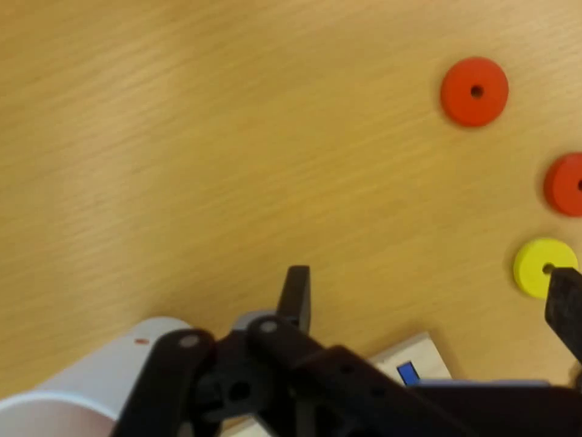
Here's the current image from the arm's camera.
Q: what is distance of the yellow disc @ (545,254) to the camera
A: Depth: 10.4 inches.
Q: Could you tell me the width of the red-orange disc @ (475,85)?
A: It measures about 1.4 inches.
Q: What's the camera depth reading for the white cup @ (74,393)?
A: Somewhere near 6.9 inches.
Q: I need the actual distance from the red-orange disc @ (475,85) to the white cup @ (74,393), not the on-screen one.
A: About 9.4 inches apart.
